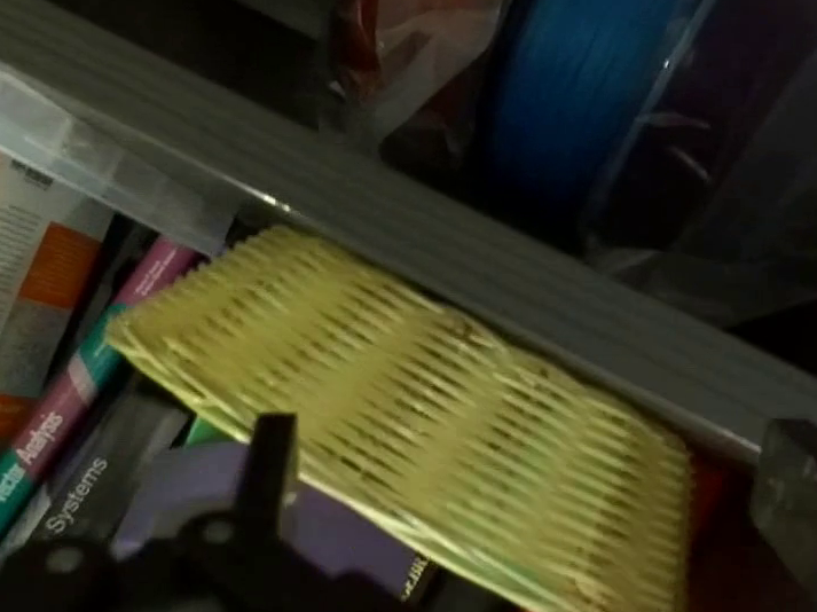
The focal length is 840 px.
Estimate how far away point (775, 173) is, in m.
0.34
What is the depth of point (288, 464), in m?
0.14
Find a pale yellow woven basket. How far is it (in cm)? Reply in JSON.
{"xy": [493, 459], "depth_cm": 24.3}
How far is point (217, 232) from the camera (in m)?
0.41
